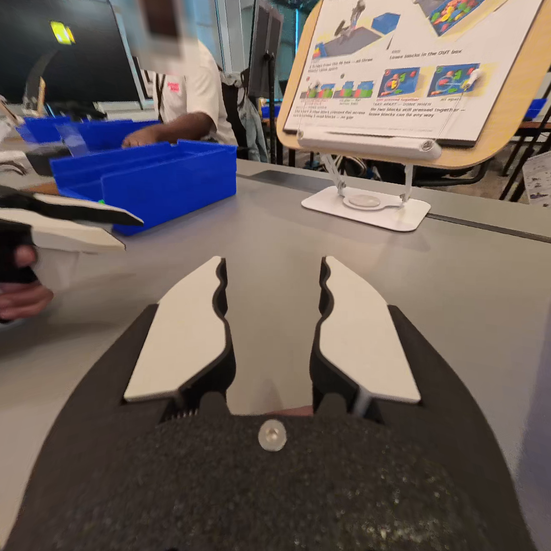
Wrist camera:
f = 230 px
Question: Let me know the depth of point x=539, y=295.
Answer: 10.3 inches

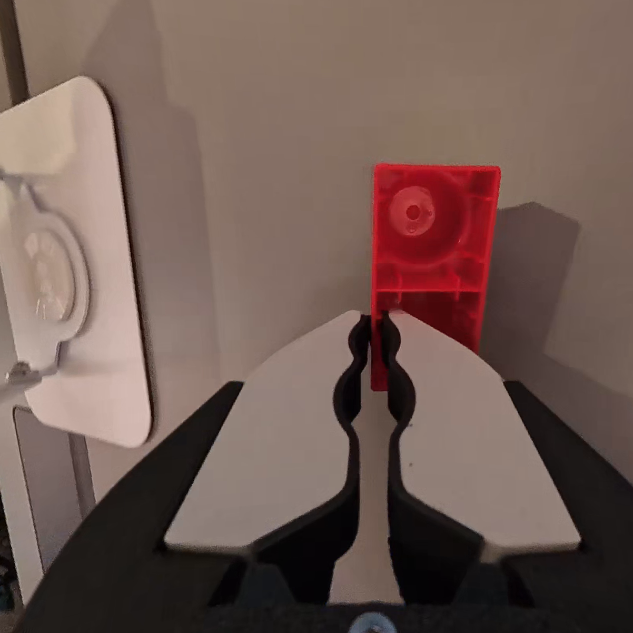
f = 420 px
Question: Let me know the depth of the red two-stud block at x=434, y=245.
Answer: 4.7 inches

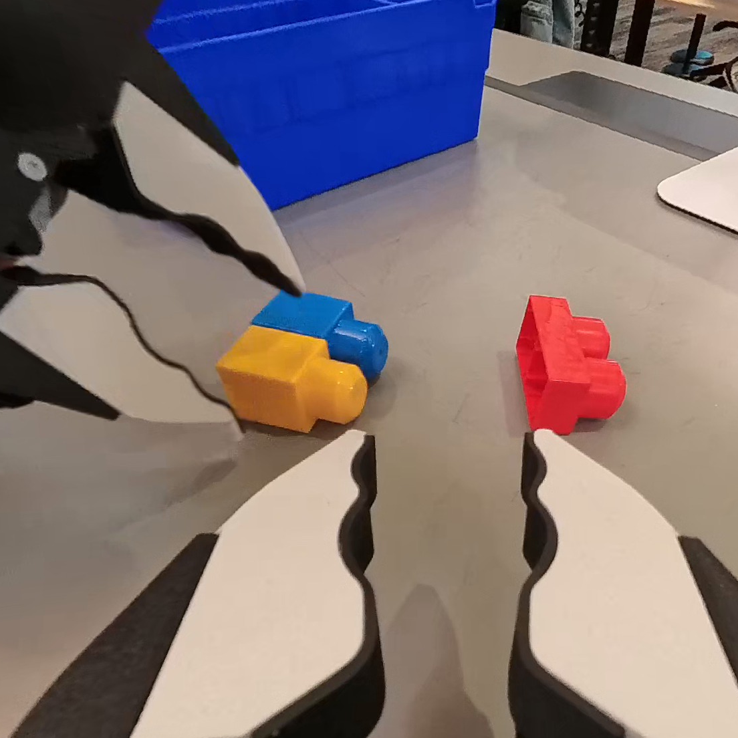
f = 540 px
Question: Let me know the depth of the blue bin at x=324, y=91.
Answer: 16.2 inches

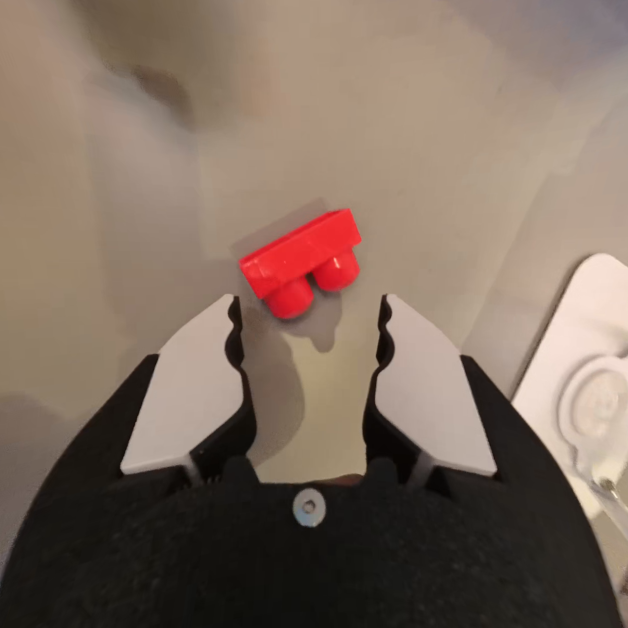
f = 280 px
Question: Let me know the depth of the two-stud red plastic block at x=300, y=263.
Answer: 5.5 inches

